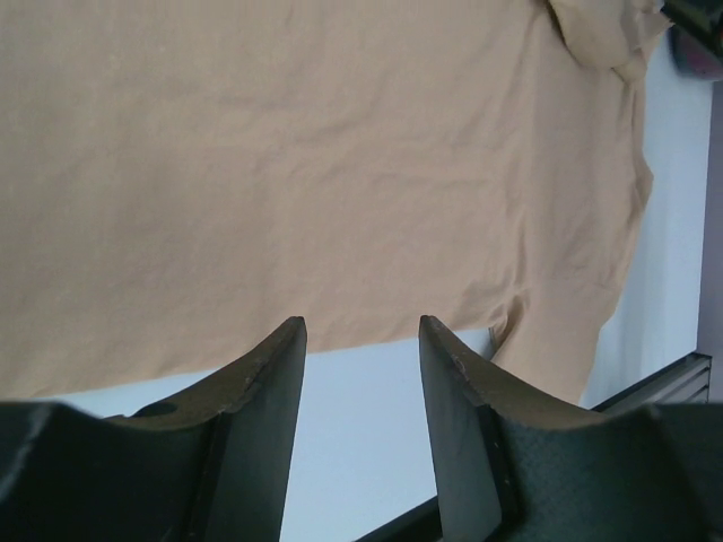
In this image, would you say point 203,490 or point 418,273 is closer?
point 203,490

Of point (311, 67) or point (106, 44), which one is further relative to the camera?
point (311, 67)

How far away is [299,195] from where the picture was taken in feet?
0.804

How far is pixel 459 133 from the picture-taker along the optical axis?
0.315 m

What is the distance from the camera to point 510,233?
360 millimetres

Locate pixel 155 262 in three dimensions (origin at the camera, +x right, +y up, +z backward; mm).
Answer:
(-97, 6, -203)

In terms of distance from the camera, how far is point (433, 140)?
0.301 meters

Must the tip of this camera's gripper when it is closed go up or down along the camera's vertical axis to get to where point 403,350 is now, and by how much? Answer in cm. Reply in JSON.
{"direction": "down", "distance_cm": 3.5}

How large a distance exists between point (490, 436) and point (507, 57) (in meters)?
0.345

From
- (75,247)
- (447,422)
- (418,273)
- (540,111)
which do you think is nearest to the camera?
(447,422)

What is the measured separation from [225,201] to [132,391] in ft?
0.327

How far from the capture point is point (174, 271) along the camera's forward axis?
0.209 metres

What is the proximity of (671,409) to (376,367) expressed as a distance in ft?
0.860

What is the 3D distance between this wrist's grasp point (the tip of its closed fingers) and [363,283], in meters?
0.128

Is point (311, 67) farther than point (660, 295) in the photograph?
No

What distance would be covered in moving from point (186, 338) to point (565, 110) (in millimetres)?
364

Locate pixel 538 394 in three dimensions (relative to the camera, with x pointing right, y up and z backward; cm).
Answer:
(3.3, -2.3, -8.4)

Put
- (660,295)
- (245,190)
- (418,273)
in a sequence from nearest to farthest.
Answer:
(245,190)
(418,273)
(660,295)

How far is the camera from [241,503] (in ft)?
0.246

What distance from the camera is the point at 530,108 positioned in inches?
14.23

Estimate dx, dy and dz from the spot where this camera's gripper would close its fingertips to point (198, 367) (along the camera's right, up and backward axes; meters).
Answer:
(-0.082, -0.029, -0.070)

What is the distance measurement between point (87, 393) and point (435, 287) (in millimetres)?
216

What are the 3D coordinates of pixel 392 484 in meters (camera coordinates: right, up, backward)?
(0.019, -0.148, -0.309)

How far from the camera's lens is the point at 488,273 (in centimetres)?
34.7

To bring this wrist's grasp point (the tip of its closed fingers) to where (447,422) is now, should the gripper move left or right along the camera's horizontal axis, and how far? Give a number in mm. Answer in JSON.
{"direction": "right", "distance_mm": 21}

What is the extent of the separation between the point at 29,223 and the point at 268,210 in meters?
0.103

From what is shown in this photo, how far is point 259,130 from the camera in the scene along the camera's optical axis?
0.228m
